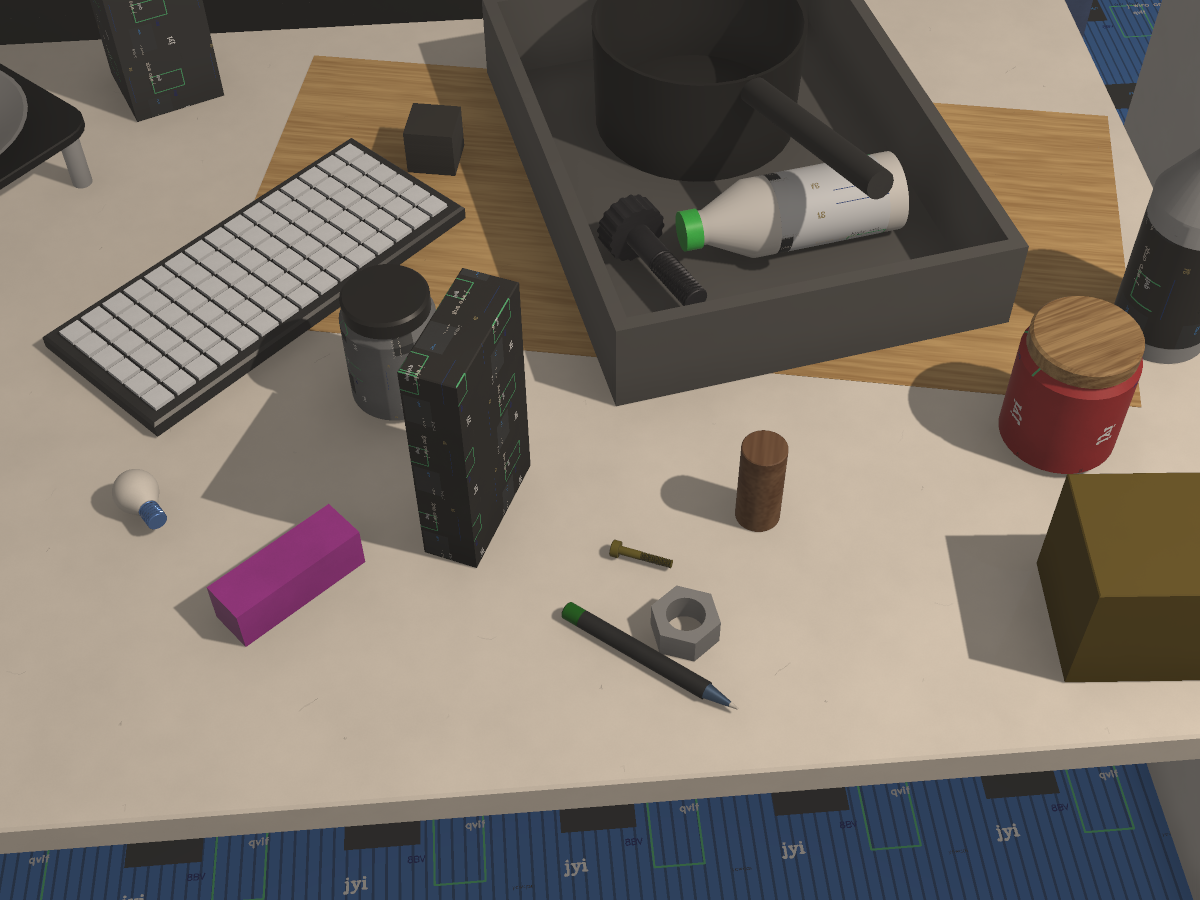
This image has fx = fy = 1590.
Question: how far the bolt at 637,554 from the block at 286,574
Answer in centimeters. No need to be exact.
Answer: Between the bolt at 637,554 and the block at 286,574, the distance is 22 centimetres.

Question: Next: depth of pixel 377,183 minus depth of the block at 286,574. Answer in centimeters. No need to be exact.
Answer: Along the optical axis, pixel 377,183 lies beyond the block at 286,574 by 26 centimetres.

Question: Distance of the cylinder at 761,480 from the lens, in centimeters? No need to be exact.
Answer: From the look of it, the cylinder at 761,480 is 100 centimetres from the camera.

